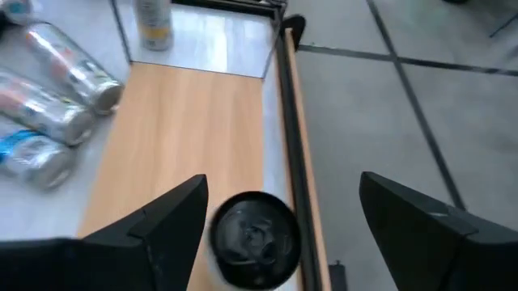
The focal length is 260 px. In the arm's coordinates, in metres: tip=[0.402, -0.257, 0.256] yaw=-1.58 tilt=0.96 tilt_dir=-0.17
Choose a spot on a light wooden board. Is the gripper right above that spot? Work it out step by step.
Light wooden board: at (188, 128)
Going straight down, the gripper lands at: (258, 223)
Offset right in the picture ≈ -0.064 m
Offset up in the picture ≈ 0.167 m
Picture right, in the arm's axes = (cos(yaw), sin(yaw)) = (cos(-1.58), sin(-1.58)) = (-0.009, -1.000)
Picture up, in the arm's axes = (-sin(yaw), cos(yaw)) = (1.000, -0.009)
Move = offset right × picture right + offset up × picture up = -0.064 × (-0.009, -1.000) + 0.167 × (1.000, -0.009) = (0.168, 0.062) m
Goal = tip + move = (0.402, -0.257) + (0.168, 0.062) = (0.570, -0.195) m
Length of the move = √(0.168² + 0.062²) = 0.179 m
Lined up (within 0.02 m)? 0.179 ≥ 0.02, so no
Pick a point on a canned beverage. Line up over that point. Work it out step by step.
Canned beverage: at (70, 65)
Going straight down, the gripper lands at: (258, 223)
Offset right in the picture ≈ -0.230 m
Offset up in the picture ≈ 0.240 m
Picture right, in the arm's axes = (cos(yaw), sin(yaw)) = (cos(-1.58), sin(-1.58)) = (-0.009, -1.000)
Picture up, in the arm's axes = (-sin(yaw), cos(yaw)) = (1.000, -0.009)
Move = offset right × picture right + offset up × picture up = -0.230 × (-0.009, -1.000) + 0.240 × (1.000, -0.009) = (0.242, 0.228) m
Goal = tip + move = (0.402, -0.257) + (0.242, 0.228) = (0.644, -0.029) m
Length of the move = √(0.242² + 0.228²) = 0.332 m
Lined up to begin with (within 0.02 m)? 0.332 ≥ 0.02, so no
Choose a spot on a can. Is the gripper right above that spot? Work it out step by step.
Can: at (42, 109)
Going straight down, the gripper lands at: (258, 223)
Offset right in the picture ≈ -0.236 m
Offset up in the picture ≈ 0.164 m
Picture right, in the arm's axes = (cos(yaw), sin(yaw)) = (cos(-1.58), sin(-1.58)) = (-0.009, -1.000)
Picture up, in the arm's axes = (-sin(yaw), cos(yaw)) = (1.000, -0.009)
Move = offset right × picture right + offset up × picture up = -0.236 × (-0.009, -1.000) + 0.164 × (1.000, -0.009) = (0.166, 0.235) m
Goal = tip + move = (0.402, -0.257) + (0.166, 0.235) = (0.568, -0.022) m
Length of the move = √(0.166² + 0.235²) = 0.288 m
Lined up (within 0.02 m)? 0.288 ≥ 0.02, so no
